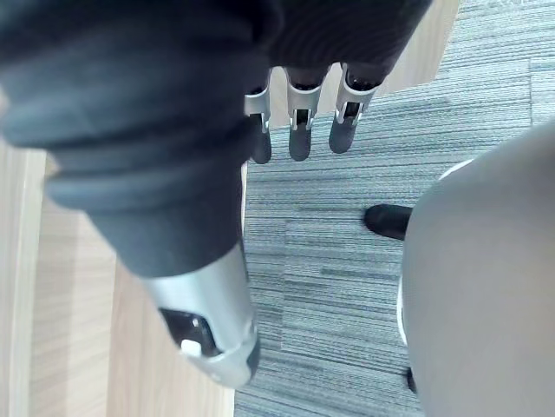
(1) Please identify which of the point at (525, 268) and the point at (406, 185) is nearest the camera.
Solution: The point at (525, 268)
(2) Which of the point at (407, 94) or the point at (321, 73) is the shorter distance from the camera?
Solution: The point at (321, 73)
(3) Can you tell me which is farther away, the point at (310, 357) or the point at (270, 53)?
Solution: The point at (310, 357)
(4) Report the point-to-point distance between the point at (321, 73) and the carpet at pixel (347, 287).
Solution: 53.1 cm
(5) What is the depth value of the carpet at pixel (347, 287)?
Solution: 57.9 cm
